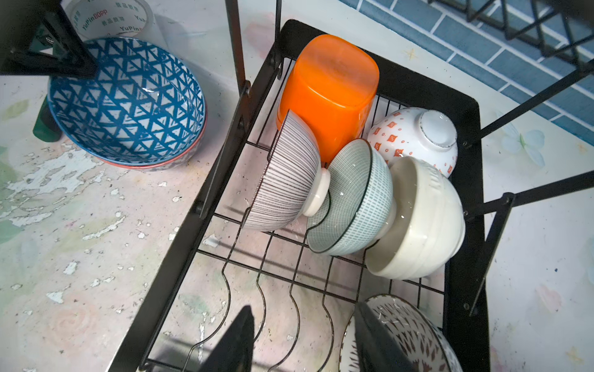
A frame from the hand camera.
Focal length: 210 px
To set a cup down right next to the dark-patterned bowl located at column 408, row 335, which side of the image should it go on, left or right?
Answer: Right.
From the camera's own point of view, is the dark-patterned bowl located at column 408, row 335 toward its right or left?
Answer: Right.
